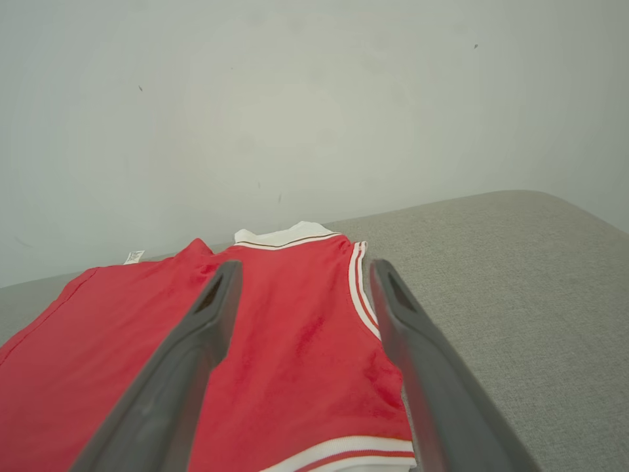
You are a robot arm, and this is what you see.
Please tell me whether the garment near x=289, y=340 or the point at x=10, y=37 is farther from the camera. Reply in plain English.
It's the point at x=10, y=37.
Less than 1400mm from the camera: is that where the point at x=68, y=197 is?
yep
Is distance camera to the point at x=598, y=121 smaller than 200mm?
nope
